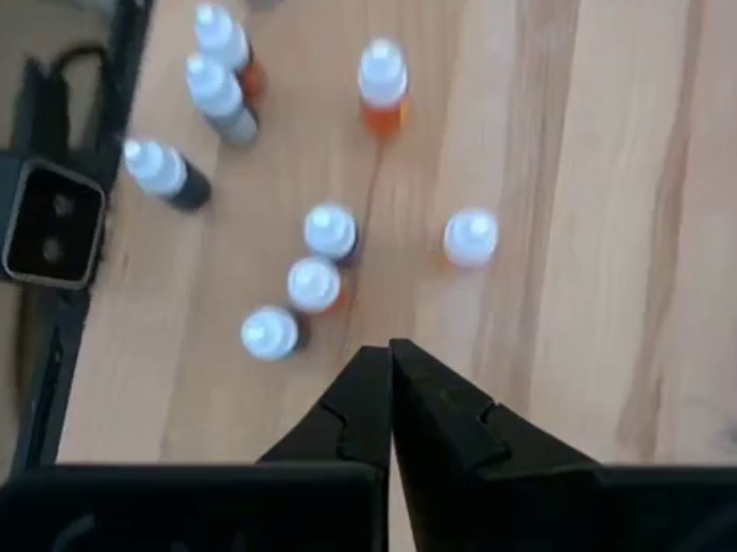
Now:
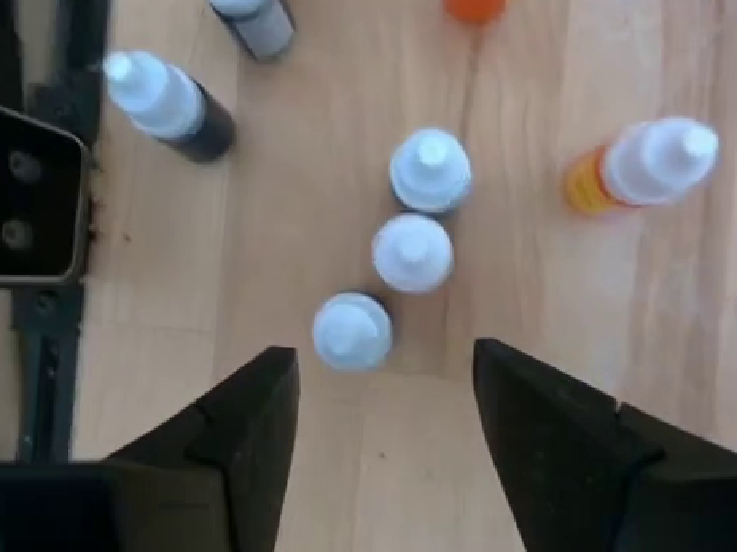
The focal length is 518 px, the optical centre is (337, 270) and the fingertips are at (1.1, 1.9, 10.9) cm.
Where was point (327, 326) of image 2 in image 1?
[250, 329]
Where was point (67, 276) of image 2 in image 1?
[82, 282]
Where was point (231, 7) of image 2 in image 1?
[214, 113]
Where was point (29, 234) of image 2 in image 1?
[60, 251]
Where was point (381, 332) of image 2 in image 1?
[289, 335]
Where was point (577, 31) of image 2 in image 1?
[449, 146]
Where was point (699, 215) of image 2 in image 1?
[523, 276]
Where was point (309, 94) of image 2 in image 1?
[265, 173]
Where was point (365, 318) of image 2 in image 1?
[278, 326]
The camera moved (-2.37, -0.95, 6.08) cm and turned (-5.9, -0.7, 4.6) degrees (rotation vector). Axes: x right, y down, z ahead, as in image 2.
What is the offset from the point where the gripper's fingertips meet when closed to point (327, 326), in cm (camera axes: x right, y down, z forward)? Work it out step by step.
Same point in image 1: (250, 329)
Lens distortion: small
Corrected for the turn = (250, 329) rotated by (5.9, 0.7, -4.6) degrees = (260, 282)
Parallax in x = 260 - 327 = -67 px
Pixels from centre = 260 - 337 = -77 px
Depth = (focal length · move right - pixels from centre · move ahead) / parallax = (518 · (-2.37) - (-77) · 6.08) / (-67) = (-1227.66 - (-468.16)) / (-67) = -759.5 / (-67) = 11.3 cm
Right of the camera = (x - centre x) · depth / focal length = (327 - 337) · 11.3 / 518 = -0.2 cm
Down from the camera = (y - centre y) · depth / focal length = (326 - 270) · 11.3 / 518 = 1.2 cm
Offset = (right, down, depth) - fingertips = (-0.2, 1.2, 11.3) - (1.1, 1.9, 10.9) = (-1.3, -0.7, 0.4) cm
Is that point where the fingertips would close? maybe
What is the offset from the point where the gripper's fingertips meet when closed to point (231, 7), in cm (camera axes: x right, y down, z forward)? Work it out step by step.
Same point in image 1: (214, 113)
Lens distortion: small
Corrected for the turn = (214, 113) rotated by (5.9, 0.7, -4.6) degrees = (202, 64)
Parallax in y = 64 - 7 = 57 px
Pixels from centre = 64 - 270 = -206 px
Depth = (focal length · move down - pixels from centre · move ahead) / parallax = (518 · (-0.95) - (-206) · 6.08) / 57 = (-492.1 - (-1252.48)) / 57 = 760.38 / 57 = 13.3 cm
Right of the camera = (x - centre x) · depth / focal length = (231 - 337) · 13.3 / 518 = -2.7 cm
Down from the camera = (y - centre y) · depth / focal length = (7 - 270) · 13.3 / 518 = -6.8 cm
Offset = (right, down, depth) - fingertips = (-2.7, -6.8, 13.3) - (1.1, 1.9, 10.9) = (-3.8, -8.7, 2.4) cm
Is that point where the fingertips would close? no
